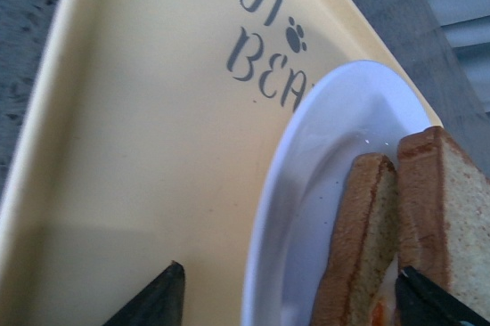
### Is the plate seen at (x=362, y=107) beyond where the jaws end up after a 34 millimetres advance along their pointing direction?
yes

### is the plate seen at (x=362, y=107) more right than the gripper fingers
yes

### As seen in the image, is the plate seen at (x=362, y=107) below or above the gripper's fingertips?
above

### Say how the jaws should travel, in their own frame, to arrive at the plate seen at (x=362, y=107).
right: 36 millimetres / up: 28 millimetres / forward: 75 millimetres

